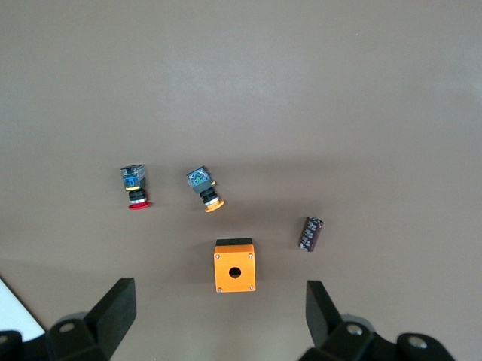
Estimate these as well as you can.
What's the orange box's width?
7.3 cm
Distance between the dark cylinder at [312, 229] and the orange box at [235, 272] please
16.6 cm
